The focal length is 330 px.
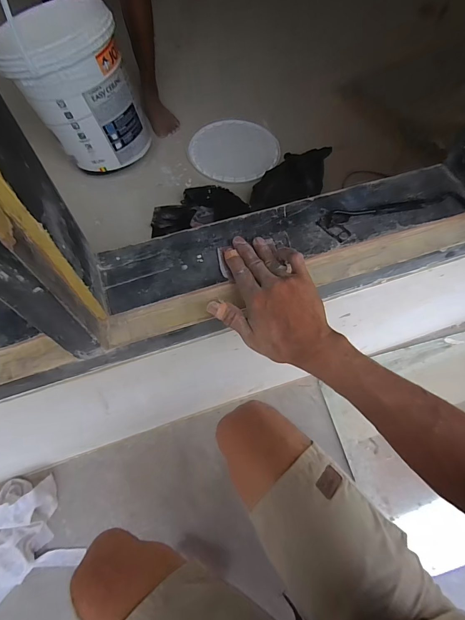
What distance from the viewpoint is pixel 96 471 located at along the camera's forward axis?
0.711 meters

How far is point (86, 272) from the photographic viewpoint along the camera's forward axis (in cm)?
34.1

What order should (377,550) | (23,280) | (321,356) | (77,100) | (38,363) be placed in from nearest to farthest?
(23,280) → (321,356) → (38,363) → (377,550) → (77,100)

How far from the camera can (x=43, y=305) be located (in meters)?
0.268

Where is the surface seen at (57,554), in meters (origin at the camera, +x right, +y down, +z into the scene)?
(-0.345, 0.482, 0.660)

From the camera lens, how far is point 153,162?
1.106m

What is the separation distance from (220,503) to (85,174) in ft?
3.370

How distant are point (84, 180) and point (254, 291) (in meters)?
0.954

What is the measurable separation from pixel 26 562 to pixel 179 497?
294mm

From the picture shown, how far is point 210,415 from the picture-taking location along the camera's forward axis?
0.782 m

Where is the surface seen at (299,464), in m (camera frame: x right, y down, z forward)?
(0.093, 0.213, 0.458)

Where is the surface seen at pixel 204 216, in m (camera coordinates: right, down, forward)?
(-0.078, -0.260, 0.918)

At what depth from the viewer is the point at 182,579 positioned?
44.9 centimetres

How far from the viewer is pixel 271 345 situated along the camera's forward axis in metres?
0.351

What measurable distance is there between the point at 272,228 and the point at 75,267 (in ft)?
0.826

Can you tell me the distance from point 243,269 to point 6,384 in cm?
29.0

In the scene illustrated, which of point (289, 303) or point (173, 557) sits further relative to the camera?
point (173, 557)

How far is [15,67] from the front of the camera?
30.05 inches

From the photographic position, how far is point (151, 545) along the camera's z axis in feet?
1.529

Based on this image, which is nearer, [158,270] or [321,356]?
[321,356]

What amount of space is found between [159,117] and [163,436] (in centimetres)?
102.6

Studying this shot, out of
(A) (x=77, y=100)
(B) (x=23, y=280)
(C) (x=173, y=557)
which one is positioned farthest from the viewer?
(A) (x=77, y=100)

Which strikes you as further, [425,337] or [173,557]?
[425,337]
